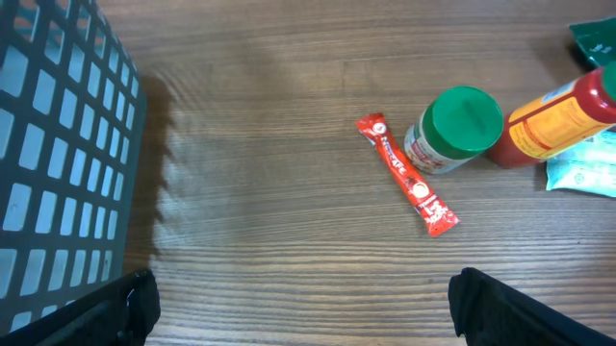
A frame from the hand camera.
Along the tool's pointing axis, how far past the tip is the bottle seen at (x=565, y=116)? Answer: Around 18.4 centimeters forward.
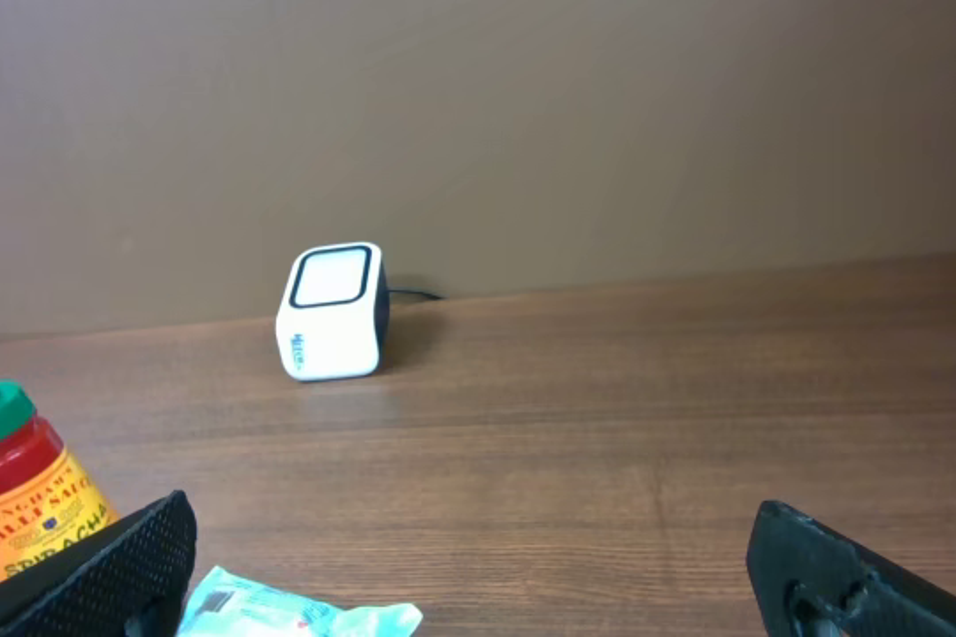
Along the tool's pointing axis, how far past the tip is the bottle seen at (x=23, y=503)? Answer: Around 10.7 centimeters forward.
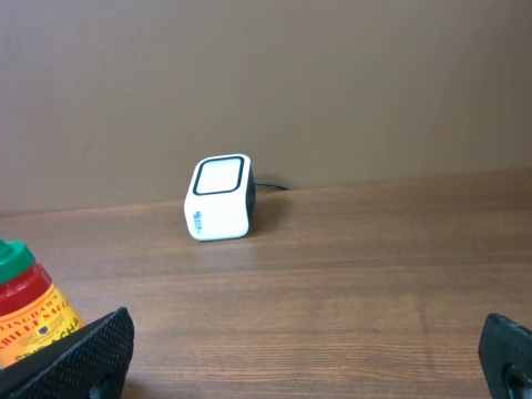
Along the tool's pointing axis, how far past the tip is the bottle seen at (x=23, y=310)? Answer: Around 10.8 centimeters forward.
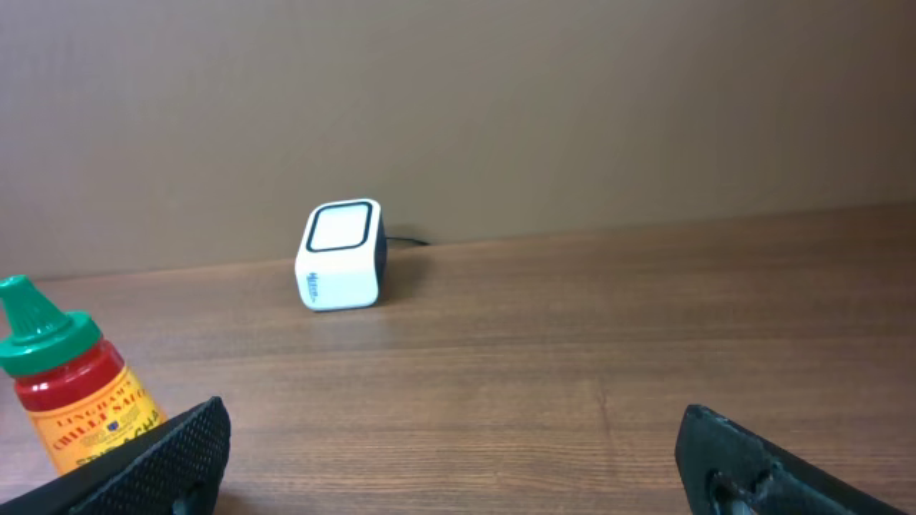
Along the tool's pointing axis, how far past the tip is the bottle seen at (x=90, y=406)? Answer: Around 10.8 centimeters forward.
